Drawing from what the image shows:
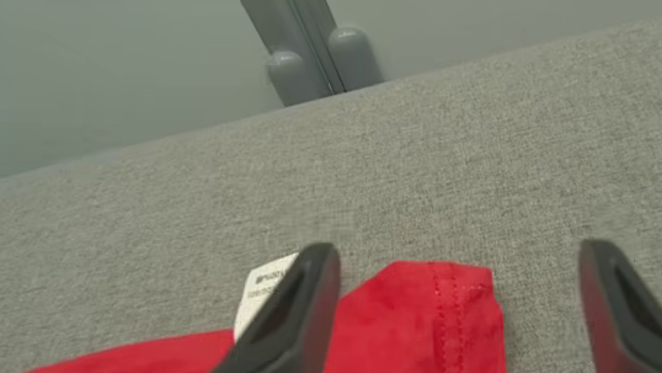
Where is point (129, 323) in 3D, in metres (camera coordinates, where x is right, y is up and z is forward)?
(-0.068, -0.048, 0.224)

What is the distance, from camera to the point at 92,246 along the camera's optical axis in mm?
263

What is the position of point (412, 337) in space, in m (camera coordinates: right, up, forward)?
(0.024, -0.044, 0.172)

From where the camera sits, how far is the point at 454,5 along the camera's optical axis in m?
0.487

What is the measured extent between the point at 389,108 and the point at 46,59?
413mm

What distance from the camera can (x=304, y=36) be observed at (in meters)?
0.540

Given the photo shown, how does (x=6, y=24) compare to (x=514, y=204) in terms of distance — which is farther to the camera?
(x=6, y=24)

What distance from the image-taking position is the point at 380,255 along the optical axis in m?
0.208

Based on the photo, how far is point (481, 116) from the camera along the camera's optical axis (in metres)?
0.244

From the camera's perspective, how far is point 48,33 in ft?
1.831

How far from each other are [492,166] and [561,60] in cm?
7.1

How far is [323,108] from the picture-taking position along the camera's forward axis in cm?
29.0

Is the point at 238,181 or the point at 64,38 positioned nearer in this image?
the point at 238,181

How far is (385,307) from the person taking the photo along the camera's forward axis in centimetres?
18.4

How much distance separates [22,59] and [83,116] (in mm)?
69

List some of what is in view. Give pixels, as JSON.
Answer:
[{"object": "small white label", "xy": [262, 292]}]

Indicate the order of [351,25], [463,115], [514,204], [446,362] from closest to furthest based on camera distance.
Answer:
1. [446,362]
2. [514,204]
3. [463,115]
4. [351,25]

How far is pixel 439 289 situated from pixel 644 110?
0.111m
